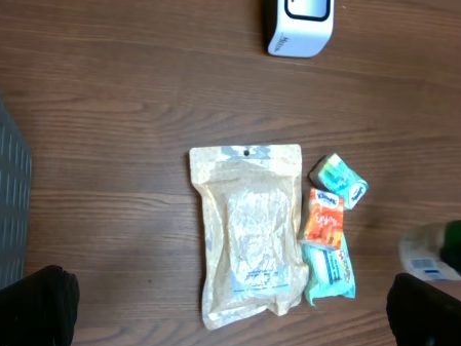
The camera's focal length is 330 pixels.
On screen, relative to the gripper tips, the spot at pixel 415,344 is lower.
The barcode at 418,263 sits 39.2cm from the camera.
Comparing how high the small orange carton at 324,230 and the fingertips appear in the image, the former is higher.
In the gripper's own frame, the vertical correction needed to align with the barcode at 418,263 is 20.2cm down.
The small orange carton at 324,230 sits 43.7cm from the camera.
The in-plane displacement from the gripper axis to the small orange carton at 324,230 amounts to 12.5cm right and 19.3cm down.
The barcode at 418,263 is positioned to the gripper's right.
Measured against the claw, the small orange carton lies right.
